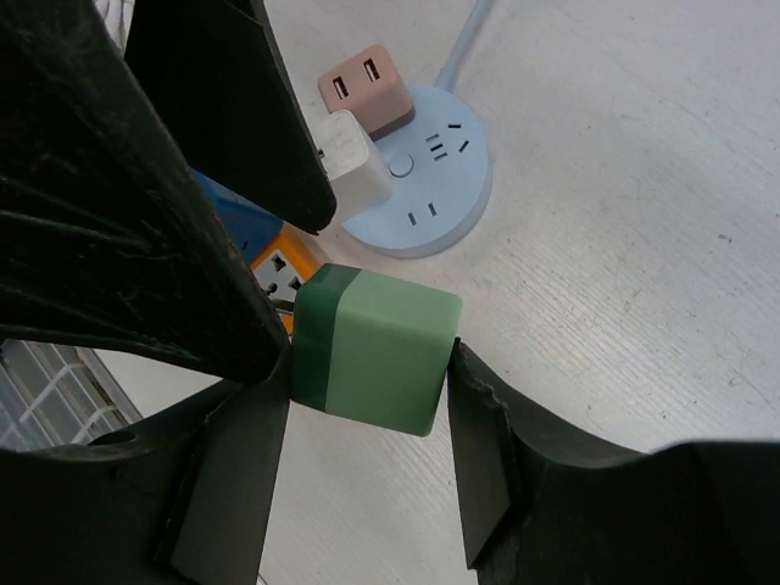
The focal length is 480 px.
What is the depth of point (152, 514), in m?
0.062
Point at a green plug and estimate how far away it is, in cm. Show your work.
Location: (372, 334)
Edge pixels: (294, 328), (446, 366)
Size in the image = √((446 - 294)² + (366 - 328)²) = 157 px
Actual size ≈ 4.3 cm
Depth = focal length × actual size / size in the image = 480 × 4.3 / 157 = 13.1 cm
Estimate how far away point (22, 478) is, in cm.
4.4
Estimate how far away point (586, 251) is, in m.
0.276
